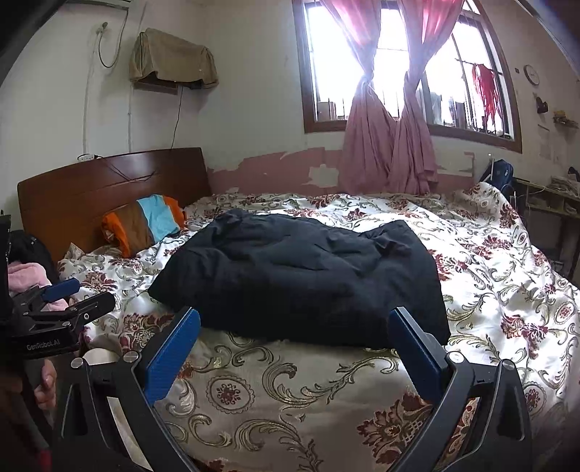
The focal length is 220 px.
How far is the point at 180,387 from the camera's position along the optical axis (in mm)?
266

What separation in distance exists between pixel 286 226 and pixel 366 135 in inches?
45.48

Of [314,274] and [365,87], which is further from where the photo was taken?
[365,87]

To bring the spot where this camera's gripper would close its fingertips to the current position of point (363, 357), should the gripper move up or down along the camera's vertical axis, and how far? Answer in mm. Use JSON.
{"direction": "down", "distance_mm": 114}

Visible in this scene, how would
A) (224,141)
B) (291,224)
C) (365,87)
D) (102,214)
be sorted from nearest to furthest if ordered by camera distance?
1. (291,224)
2. (102,214)
3. (365,87)
4. (224,141)

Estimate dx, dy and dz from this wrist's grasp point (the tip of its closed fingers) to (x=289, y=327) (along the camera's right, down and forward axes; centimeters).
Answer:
(-0.3, 8.4, 18.6)

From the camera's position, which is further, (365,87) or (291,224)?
(365,87)

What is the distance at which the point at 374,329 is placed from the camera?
27.3cm

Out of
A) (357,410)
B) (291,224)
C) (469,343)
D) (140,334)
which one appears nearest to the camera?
(357,410)

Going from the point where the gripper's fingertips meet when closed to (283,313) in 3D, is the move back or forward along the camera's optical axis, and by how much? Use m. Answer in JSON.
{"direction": "forward", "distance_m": 0.185}

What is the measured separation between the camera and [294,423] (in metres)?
0.216

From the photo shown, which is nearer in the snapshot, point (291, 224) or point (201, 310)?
point (201, 310)

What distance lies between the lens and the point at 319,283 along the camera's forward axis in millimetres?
324

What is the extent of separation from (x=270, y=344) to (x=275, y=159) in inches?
58.09

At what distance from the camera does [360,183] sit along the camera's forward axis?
4.614 feet

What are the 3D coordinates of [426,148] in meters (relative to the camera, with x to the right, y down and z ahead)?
(0.881, -0.625, 1.156)

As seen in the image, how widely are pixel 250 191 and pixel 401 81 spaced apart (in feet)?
4.761

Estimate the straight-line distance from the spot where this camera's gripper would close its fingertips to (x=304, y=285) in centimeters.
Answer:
19.5

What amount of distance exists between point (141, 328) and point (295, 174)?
144.2cm

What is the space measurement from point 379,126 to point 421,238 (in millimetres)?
1014

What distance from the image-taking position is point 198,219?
1305mm

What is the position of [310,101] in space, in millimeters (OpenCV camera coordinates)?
(136, -1007, 1338)

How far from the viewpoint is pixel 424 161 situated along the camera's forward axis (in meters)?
1.183

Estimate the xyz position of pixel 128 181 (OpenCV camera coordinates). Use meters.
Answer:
(-0.922, -0.362, 0.993)

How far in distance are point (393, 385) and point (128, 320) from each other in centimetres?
46.9

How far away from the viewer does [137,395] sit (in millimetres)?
45

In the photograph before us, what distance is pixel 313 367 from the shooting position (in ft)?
0.894
